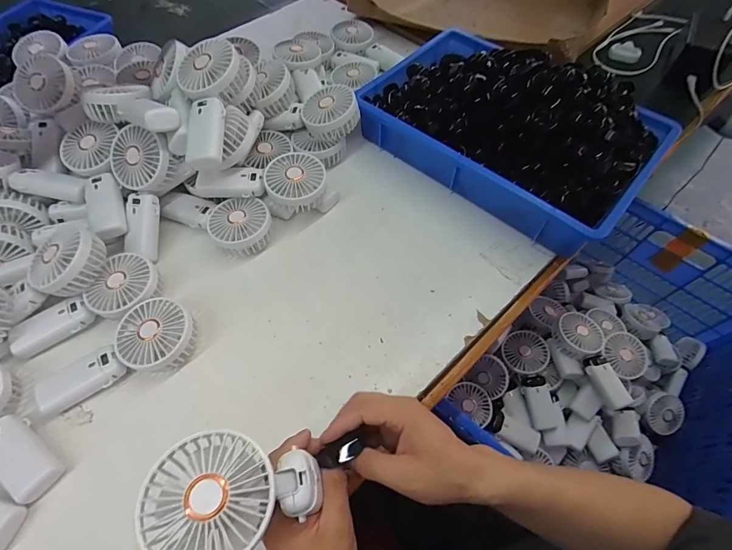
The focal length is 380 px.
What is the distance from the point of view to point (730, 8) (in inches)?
30.24

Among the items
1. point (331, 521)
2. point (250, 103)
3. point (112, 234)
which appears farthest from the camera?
point (250, 103)

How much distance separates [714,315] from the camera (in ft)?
2.932

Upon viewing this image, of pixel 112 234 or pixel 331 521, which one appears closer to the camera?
pixel 331 521

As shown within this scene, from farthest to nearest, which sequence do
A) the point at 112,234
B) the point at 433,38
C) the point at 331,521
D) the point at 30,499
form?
the point at 433,38 > the point at 112,234 > the point at 30,499 > the point at 331,521

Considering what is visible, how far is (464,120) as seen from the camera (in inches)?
25.16

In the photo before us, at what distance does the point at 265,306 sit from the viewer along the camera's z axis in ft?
1.690

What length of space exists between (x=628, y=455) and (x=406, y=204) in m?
0.650

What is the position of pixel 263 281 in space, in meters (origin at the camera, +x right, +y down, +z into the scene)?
(-0.143, 0.010, 0.534)

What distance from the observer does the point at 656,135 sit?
1.916 feet

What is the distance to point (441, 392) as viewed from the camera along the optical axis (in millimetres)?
480

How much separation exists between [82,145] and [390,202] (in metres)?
0.452

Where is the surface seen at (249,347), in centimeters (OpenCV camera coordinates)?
(-15.0, 9.3, 49.1)

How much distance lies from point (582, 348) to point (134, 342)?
28.88 inches

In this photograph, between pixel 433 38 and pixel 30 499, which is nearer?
pixel 30 499

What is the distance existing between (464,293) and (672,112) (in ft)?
1.994

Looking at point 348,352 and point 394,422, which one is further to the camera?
point 348,352

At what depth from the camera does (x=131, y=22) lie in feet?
3.504

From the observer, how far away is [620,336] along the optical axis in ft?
2.418

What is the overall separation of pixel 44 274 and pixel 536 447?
0.827 m

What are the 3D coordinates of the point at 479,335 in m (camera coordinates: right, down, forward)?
(0.147, 0.079, 0.496)

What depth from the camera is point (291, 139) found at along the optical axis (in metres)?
0.634

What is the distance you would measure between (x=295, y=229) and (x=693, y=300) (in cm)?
95.4
